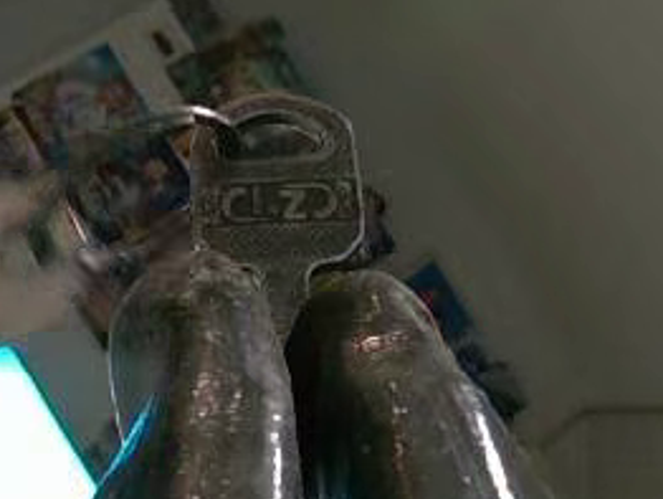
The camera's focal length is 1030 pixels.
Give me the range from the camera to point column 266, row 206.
I'd estimate 4.5 inches.

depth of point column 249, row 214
The camera is 4.5 inches from point column 249, row 214.

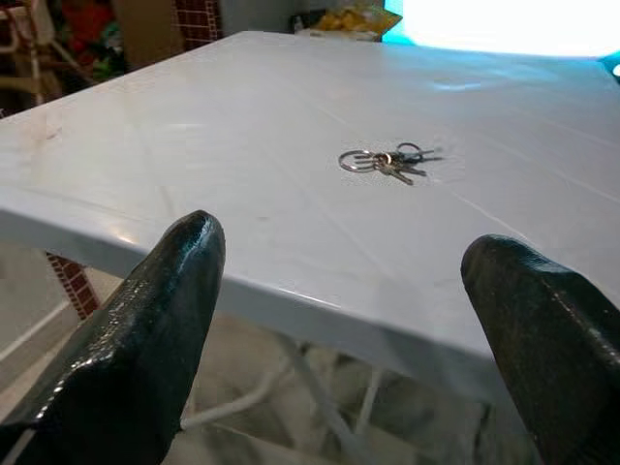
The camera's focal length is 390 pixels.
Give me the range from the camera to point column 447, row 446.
I'd estimate 32.0 inches.

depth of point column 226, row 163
The camera is 14.8 inches from point column 226, row 163.

